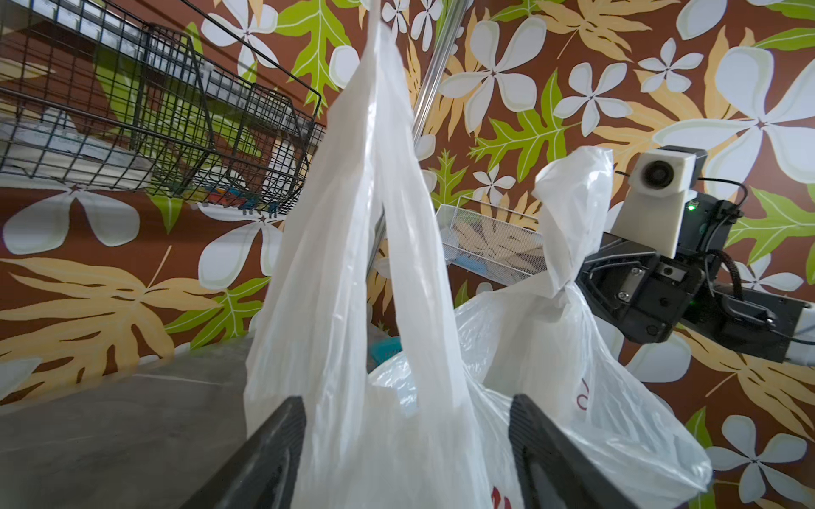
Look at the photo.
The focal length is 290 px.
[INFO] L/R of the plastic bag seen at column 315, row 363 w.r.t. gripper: left
